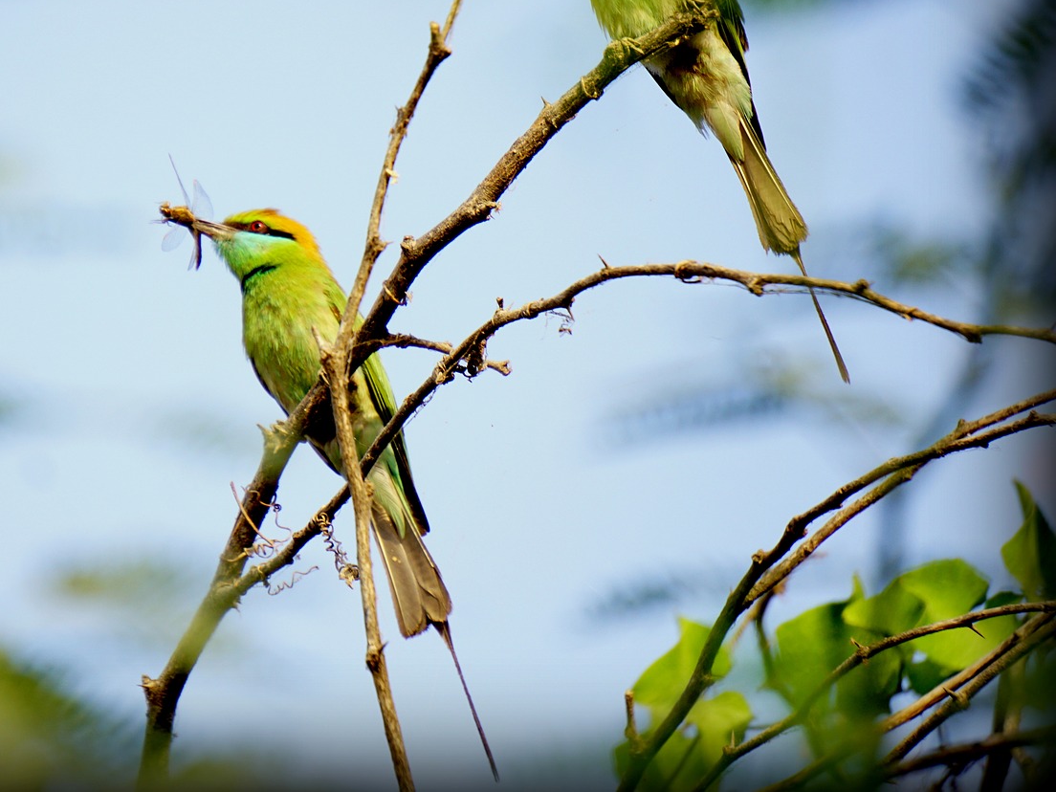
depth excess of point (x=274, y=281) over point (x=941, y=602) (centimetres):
25.5
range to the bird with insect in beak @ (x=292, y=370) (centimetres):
59.5
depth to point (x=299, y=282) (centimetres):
60.6
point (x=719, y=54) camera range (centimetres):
55.3
